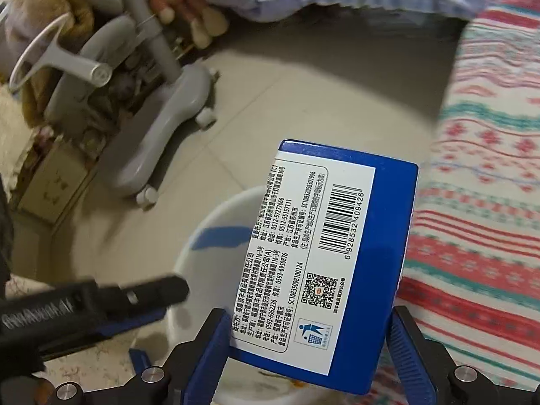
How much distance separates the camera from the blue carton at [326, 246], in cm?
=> 10.4 centimeters
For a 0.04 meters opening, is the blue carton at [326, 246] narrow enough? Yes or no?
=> no
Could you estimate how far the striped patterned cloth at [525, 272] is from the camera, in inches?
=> 4.6 inches
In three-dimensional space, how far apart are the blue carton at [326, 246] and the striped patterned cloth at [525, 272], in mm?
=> 123 millimeters
